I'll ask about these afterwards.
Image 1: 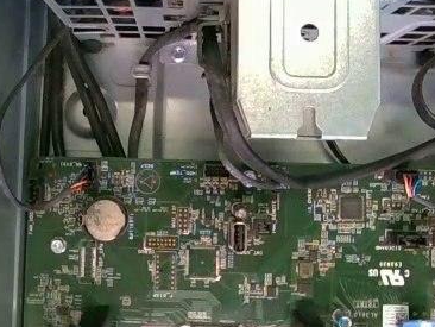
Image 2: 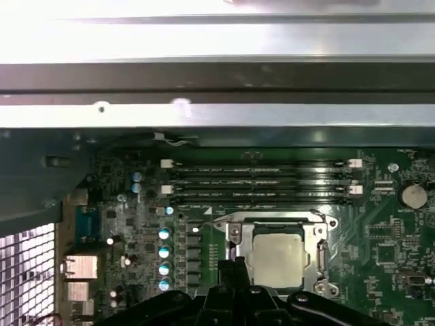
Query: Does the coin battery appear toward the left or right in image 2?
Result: right
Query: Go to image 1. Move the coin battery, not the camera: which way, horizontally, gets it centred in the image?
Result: right
